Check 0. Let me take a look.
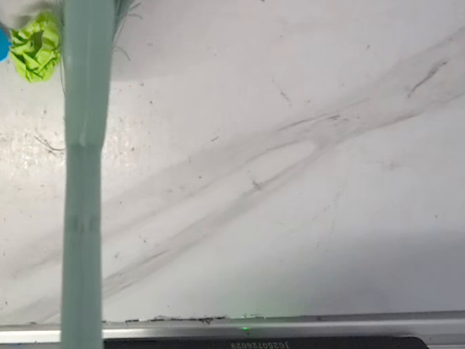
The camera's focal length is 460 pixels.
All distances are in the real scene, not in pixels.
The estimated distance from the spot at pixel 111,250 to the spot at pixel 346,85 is 5.5 inches.
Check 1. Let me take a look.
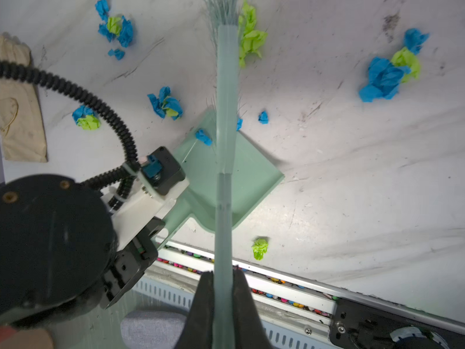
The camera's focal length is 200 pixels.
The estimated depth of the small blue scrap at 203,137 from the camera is 11.9 inches.
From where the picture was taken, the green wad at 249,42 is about 9.9 inches away.
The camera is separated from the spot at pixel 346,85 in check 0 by 9.6 inches.
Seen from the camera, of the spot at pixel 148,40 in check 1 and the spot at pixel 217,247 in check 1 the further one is the spot at pixel 148,40 in check 1.
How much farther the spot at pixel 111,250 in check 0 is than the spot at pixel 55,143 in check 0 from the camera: 1.4 inches.
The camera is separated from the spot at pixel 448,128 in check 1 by 9.4 inches.
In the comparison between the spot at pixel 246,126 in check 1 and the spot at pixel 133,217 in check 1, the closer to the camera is the spot at pixel 133,217 in check 1.
